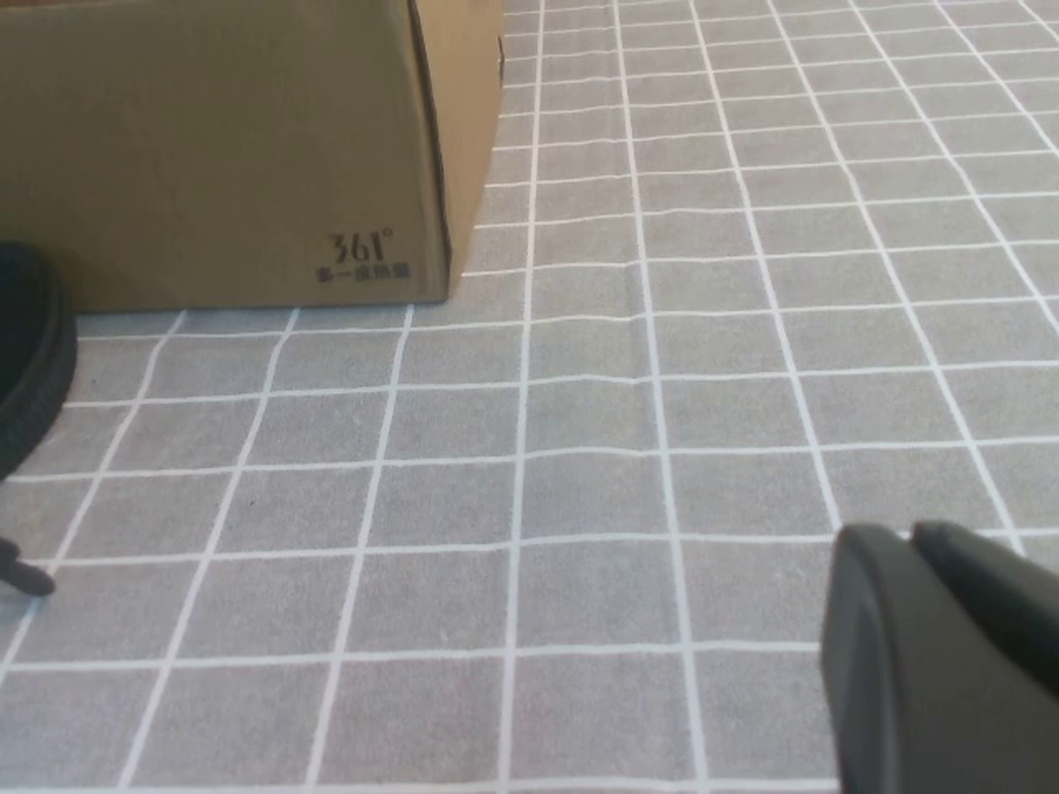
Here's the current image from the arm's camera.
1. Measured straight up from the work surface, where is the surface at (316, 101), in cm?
about 8.8 cm
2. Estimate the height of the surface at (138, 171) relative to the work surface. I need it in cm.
about 6.3 cm
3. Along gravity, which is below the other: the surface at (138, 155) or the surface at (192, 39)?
the surface at (138, 155)
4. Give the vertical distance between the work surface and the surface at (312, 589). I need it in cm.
about 0.0 cm
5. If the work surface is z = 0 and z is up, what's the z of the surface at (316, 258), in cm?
about 2.3 cm
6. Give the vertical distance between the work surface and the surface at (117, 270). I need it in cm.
about 1.9 cm
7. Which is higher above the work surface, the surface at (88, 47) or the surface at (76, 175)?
the surface at (88, 47)
